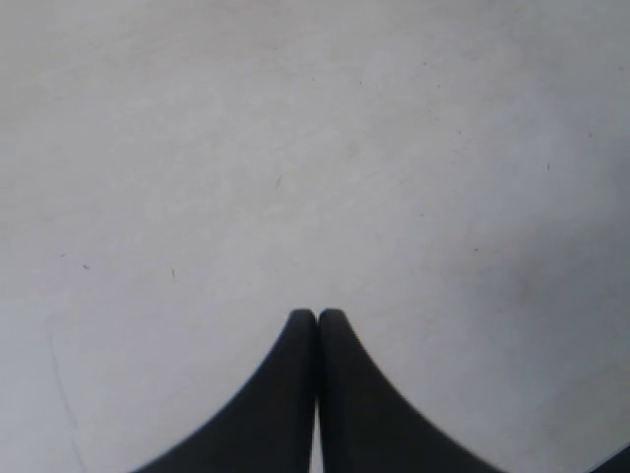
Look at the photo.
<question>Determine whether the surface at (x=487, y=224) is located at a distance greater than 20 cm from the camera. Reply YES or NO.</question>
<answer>YES</answer>
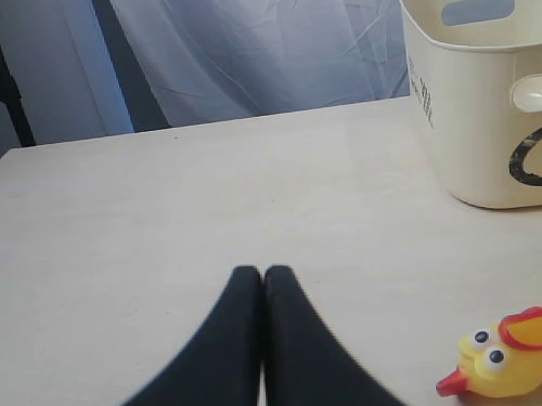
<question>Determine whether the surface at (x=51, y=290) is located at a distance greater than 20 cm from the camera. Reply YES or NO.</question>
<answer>YES</answer>
